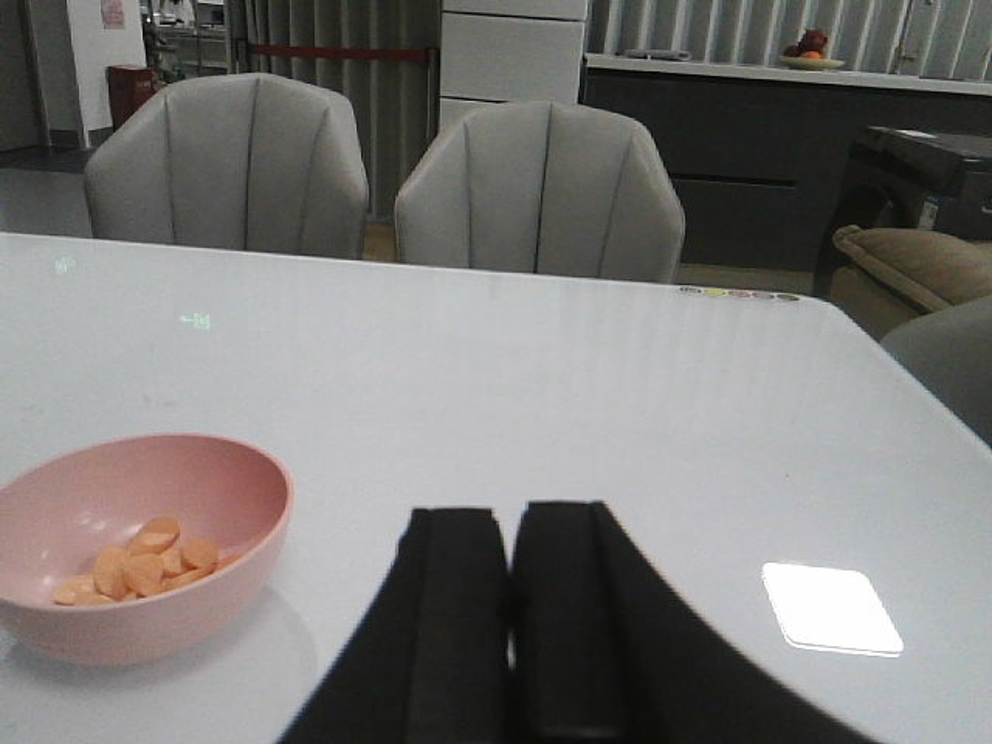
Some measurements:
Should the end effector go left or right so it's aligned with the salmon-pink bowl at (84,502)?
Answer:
left
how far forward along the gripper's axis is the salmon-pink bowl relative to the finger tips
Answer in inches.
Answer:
8.8 inches
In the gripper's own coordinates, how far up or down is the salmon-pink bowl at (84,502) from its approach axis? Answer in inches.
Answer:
down 5.0 inches
